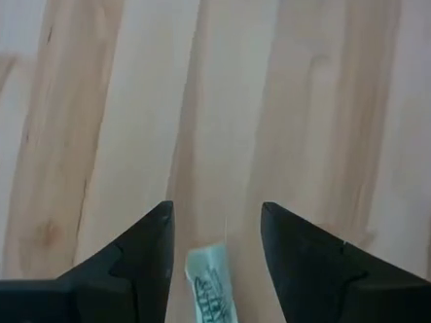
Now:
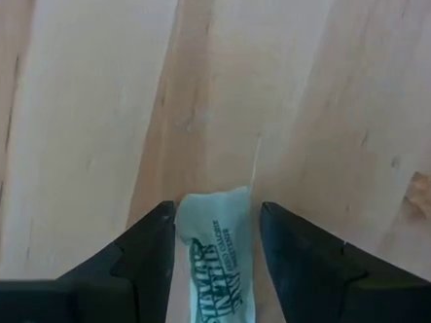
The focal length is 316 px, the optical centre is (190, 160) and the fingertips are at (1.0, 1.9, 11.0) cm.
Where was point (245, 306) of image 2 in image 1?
[231, 318]
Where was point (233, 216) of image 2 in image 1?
[218, 260]
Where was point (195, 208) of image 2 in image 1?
[194, 258]
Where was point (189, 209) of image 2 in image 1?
[191, 259]
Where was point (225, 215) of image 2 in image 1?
[213, 260]
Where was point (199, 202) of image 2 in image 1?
[197, 254]
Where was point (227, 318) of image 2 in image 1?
out of view
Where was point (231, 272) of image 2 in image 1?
[220, 295]
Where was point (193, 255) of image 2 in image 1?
[196, 288]
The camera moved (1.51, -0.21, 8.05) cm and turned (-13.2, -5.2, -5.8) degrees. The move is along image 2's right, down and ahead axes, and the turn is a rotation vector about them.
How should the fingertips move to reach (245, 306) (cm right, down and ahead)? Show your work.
Same point in image 1: (231, 318)
Lens distortion: small
With the camera's turn undone = (231, 318) rotated by (13.2, 5.2, 5.8) degrees = (244, 241)
Disparity in y = 241 − 306 = -65 px
Pixels from centre = 241 − 160 = 81 px
Depth = (focal length × move down − pixels from centre × move ahead) / disparity = (316 × (-0.21) − 81 × 8.05) / (-65) = (-66.36 − 652.05) / (-65) = -718.41 / (-65) = 11.1 cm
Right of the camera = (x − centre x) × depth / focal length = (245 − 190) × 11.1 / 316 = 1.9 cm
Down from the camera = (y − centre y) × depth / focal length = (306 − 160) × 11.1 / 316 = 5.1 cm
From the fingertips = (right, down, depth) − fingertips = (1.9, 5.1, 11.1) − (1.0, 1.9, 11.0) = (0.9, 3.2, 0.1) cm
If I closed now, would that point be between the fingertips? no
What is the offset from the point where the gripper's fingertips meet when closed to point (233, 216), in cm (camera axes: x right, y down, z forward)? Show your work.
Same point in image 1: (218, 260)
Lens distortion: small
With the camera's turn undone = (218, 260) rotated by (13.2, 5.2, 5.8) degrees = (239, 188)
Disparity in y = 188 − 216 = -28 px
Pixels from centre = 188 − 160 = 28 px
Depth = (focal length × move down − pixels from centre × move ahead) / disparity = (316 × (-0.21) − 28 × 8.05) / (-28) = (-66.36 − 225.4) / (-28) = -291.76 / (-28) = 10.4 cm
Right of the camera = (x − centre x) × depth / focal length = (233 − 190) × 10.4 / 316 = 1.4 cm
Down from the camera = (y − centre y) × depth / focal length = (216 − 160) × 10.4 / 316 = 1.8 cm
From the fingertips = (right, down, depth) − fingertips = (1.4, 1.8, 10.4) − (1.0, 1.9, 11.0) = (0.4, -0.1, -0.6) cm
If I closed now, would that point be between the fingertips? yes
